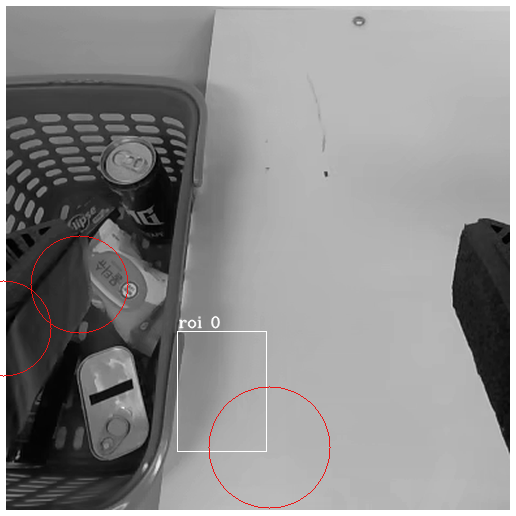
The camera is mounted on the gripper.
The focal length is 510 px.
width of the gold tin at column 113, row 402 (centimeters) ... 5.8
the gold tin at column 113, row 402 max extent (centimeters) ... 10.0
